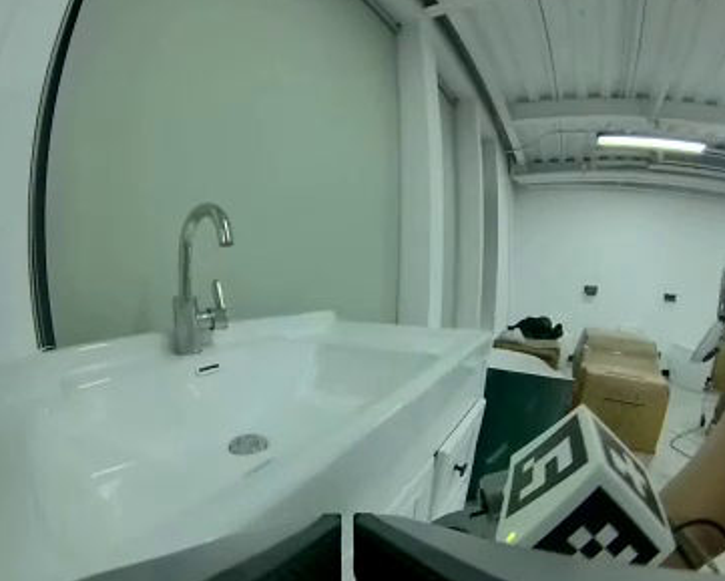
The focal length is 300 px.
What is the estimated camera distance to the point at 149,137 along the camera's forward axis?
0.634 meters

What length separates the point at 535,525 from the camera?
90mm

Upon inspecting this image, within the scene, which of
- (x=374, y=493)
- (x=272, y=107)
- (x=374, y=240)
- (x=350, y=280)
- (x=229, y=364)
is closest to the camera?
(x=374, y=493)

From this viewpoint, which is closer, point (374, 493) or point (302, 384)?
point (374, 493)

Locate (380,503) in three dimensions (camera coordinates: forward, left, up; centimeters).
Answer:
(24.4, -2.0, -20.3)

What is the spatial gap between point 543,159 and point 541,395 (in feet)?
15.214

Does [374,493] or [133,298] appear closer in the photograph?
[374,493]

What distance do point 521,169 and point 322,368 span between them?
4.579m

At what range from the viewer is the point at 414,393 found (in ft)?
0.953

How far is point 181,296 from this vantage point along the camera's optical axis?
1.683 feet

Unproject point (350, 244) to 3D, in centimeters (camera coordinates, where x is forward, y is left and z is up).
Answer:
(132.0, 5.0, 19.8)

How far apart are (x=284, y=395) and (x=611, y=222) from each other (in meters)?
5.012

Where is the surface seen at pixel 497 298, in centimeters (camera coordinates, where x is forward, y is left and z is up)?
(321.9, -146.4, -4.5)

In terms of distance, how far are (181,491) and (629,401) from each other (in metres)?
2.226

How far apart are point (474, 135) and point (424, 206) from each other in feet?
4.547

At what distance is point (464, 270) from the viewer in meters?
2.570

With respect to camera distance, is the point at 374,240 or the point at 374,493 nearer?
the point at 374,493

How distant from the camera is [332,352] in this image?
710 millimetres

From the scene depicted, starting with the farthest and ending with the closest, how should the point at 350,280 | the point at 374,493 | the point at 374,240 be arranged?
the point at 374,240, the point at 350,280, the point at 374,493

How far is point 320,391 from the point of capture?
681 mm

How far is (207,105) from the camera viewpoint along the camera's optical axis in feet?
2.504

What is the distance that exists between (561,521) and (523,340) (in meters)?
2.344

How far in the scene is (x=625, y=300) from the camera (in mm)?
3632
